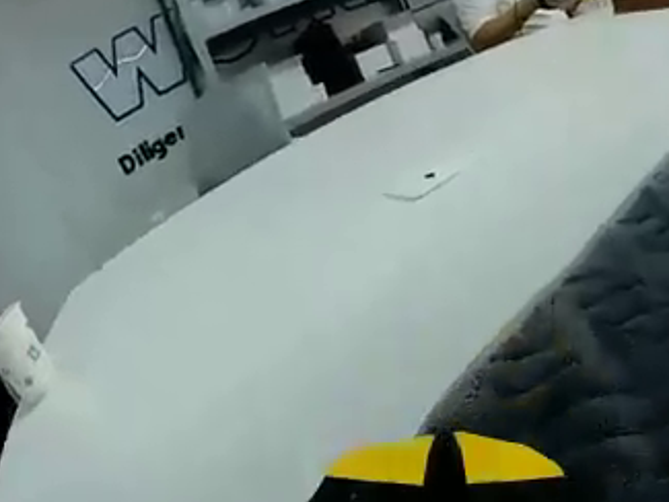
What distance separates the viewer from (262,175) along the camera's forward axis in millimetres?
714

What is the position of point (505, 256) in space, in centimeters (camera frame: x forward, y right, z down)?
(19.9, 8.2, 0.3)

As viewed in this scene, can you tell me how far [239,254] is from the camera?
0.400m

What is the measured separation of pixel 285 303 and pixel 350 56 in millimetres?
2276

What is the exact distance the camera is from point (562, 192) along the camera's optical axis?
8.77 inches

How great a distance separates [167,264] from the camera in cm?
51.0

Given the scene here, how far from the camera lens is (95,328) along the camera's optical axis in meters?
0.446

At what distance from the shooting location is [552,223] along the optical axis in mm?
202

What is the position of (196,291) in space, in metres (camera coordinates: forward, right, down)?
(0.371, -0.123, 0.035)

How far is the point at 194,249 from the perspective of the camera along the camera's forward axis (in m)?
0.502

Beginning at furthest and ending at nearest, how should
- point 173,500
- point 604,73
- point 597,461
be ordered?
point 604,73 > point 173,500 > point 597,461

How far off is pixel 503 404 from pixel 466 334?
0.044 meters

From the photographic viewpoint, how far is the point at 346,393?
6.73 inches

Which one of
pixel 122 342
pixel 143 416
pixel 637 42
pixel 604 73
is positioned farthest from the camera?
pixel 637 42

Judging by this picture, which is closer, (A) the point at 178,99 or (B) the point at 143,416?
(B) the point at 143,416

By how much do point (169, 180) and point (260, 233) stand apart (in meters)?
2.101

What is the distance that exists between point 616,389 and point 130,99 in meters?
2.511

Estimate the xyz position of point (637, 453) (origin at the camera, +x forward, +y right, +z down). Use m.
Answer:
(0.085, 0.076, 0.055)

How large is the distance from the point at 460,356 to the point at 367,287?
0.087 m

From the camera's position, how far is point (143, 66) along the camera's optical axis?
210.9cm

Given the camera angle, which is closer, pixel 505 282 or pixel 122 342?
pixel 505 282

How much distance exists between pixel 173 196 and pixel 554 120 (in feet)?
7.514

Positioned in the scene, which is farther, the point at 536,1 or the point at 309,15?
the point at 309,15
